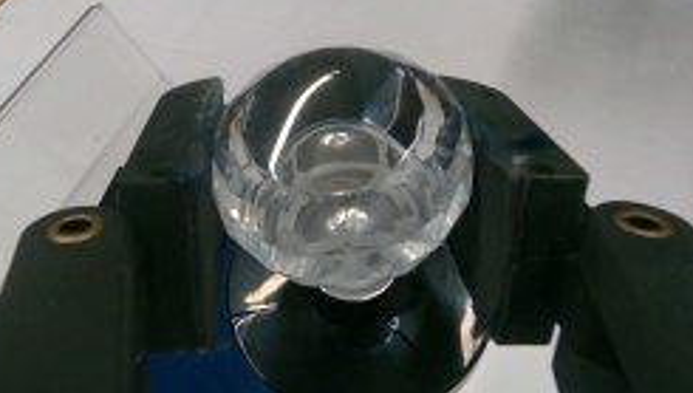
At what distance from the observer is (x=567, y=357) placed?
0.278ft

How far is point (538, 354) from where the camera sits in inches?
8.65

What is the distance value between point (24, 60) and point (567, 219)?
0.354m

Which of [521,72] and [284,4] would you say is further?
[284,4]

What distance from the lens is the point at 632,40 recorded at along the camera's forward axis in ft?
0.960

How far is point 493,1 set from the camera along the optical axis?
0.320m

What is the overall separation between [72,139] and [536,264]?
0.606ft

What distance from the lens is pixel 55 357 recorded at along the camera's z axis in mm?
56

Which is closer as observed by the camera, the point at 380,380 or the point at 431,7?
the point at 380,380

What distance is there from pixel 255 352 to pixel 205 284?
23mm

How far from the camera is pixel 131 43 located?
0.229 m

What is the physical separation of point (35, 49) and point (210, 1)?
11.0 cm

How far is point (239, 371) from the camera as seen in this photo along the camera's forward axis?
213mm

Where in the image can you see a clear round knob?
(340, 171)

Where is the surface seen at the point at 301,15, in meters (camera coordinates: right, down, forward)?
(-0.026, -0.101, 0.336)

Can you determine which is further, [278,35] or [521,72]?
[278,35]

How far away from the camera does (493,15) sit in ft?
1.032

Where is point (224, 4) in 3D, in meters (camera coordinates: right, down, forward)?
(-0.071, -0.113, 0.350)
